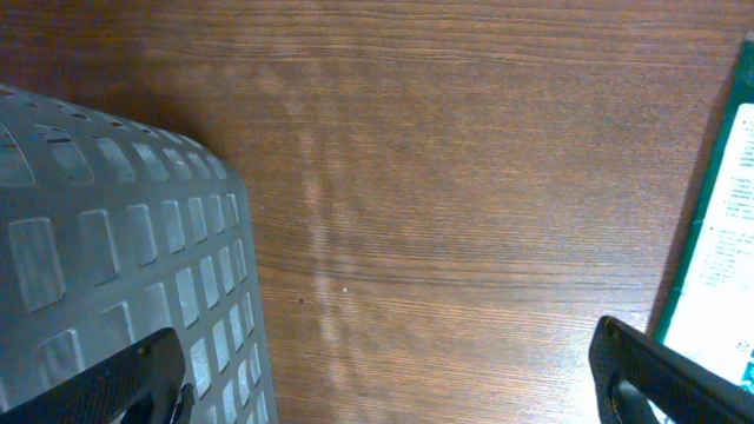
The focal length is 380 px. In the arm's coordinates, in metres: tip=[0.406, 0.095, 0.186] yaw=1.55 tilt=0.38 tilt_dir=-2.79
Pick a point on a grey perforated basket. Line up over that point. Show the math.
Grey perforated basket: at (126, 243)
Going straight down, the gripper lands at: (413, 230)
Error right in the image ≈ -0.106 m
Error up in the image ≈ 0.015 m, after correcting for the viewing angle (in raw pixels, the point is below the landing spot)
Image right, in the arm's axes = (cos(yaw), sin(yaw)) = (cos(1.55), sin(1.55)) = (0.021, 1.000)
Image up, in the arm's axes = (-sin(yaw), cos(yaw)) = (-1.000, 0.021)
Move = error right × image right + error up × image up = -0.106 × (0.021, 1.000) + 0.015 × (-1.000, 0.021) = (-0.017, -0.106) m
Target = tip + move = (0.406, 0.095) + (-0.017, -0.106) = (0.389, -0.011) m
Distance to move = √((-0.017)² + (-0.106)²) = 0.107 m
Lined up to begin with (within 0.02 m)? 0.107 ≥ 0.02, so no
